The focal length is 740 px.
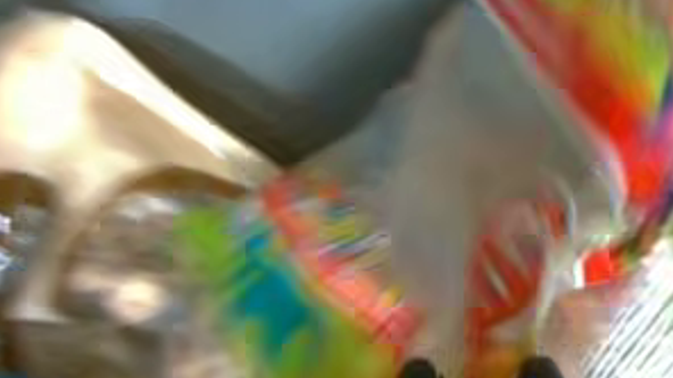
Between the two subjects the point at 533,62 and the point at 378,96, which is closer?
the point at 533,62

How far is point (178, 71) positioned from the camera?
0.20 metres

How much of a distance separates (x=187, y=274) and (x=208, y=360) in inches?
0.95

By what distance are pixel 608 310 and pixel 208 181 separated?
10.4 centimetres

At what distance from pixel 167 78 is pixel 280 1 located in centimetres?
3.7

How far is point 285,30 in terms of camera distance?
0.632 ft

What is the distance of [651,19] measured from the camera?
5.37 inches

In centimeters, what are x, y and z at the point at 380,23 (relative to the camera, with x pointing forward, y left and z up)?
(18.5, -1.1, 4.2)

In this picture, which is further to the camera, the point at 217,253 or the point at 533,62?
the point at 217,253

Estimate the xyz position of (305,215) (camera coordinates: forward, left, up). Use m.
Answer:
(0.168, 0.006, -0.006)

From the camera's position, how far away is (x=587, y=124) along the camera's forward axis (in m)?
0.14

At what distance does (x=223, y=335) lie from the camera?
0.18 meters

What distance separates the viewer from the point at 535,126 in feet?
0.47

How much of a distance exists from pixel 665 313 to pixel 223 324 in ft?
0.34

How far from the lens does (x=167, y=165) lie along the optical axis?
0.635 ft

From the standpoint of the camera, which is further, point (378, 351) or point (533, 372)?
point (378, 351)

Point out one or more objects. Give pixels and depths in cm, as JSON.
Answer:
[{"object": "colourful packet", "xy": [510, 181], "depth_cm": 14.3}]

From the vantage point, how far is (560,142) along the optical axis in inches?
5.55
